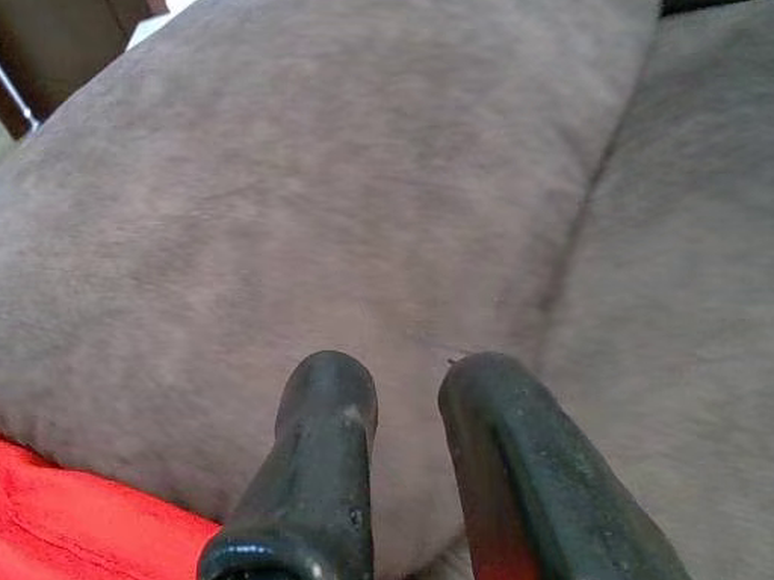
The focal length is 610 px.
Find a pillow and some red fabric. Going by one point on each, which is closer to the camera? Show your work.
Pillow: pixel (337, 165), depth ≈ 23.3 cm
Red fabric: pixel (5, 577), depth ≈ 18.8 cm
Depths: 18.8 < 23.3
Closer: red fabric
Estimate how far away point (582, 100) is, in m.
0.327
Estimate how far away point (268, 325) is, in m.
0.203
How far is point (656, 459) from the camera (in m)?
0.238
